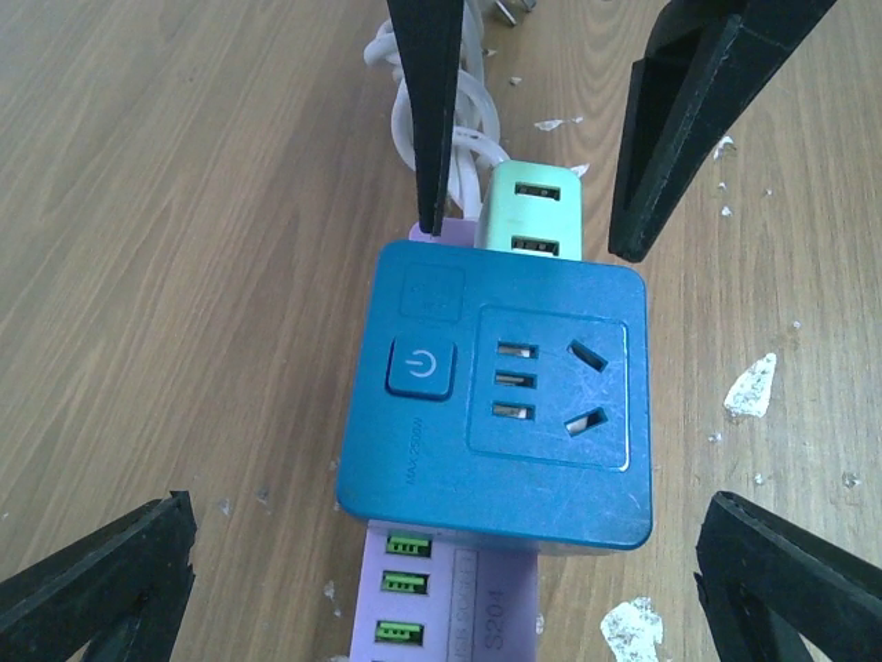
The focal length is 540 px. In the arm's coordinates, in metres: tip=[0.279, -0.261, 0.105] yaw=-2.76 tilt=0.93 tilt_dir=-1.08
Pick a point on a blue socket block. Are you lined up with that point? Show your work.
Blue socket block: at (498, 428)
Where the gripper would land if lowered vertically: (444, 531)
Error right in the image ~ 0.011 m
Error up in the image ~ 0.018 m
Image right, in the arm's axes = (cos(yaw), sin(yaw)) = (cos(-2.76), sin(-2.76)) = (-0.928, -0.372)
Image up, in the arm's axes = (-sin(yaw), cos(yaw)) = (0.372, -0.928)
Move = error right * image right + error up * image up = 0.011 * (-0.928, -0.372) + 0.018 * (0.372, -0.928) = (-0.004, -0.021) m
Goal = tip + move = (0.279, -0.261) + (-0.004, -0.021) = (0.275, -0.282) m
Length of the move = sqrt((-0.004)**2 + (-0.021)**2) = 0.021 m
Lined up (within 0.02 m)? 0.021 >= 0.02, so no
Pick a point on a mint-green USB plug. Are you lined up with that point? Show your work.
Mint-green USB plug: at (531, 214)
Where the gripper would land if lowered vertically: (444, 531)
Error right in the image ~ 0.022 m
Error up in the image ~ 0.082 m
Image right, in the arm's axes = (cos(yaw), sin(yaw)) = (cos(-2.76), sin(-2.76)) = (-0.928, -0.372)
Image up, in the arm's axes = (-sin(yaw), cos(yaw)) = (0.372, -0.928)
Move = error right * image right + error up * image up = 0.022 * (-0.928, -0.372) + 0.082 * (0.372, -0.928) = (0.010, -0.084) m
Goal = tip + move = (0.279, -0.261) + (0.010, -0.084) = (0.289, -0.345) m
Length of the move = sqrt(0.010**2 + (-0.084)**2) = 0.085 m
Lined up (within 0.02 m)? 0.085 >= 0.02, so no
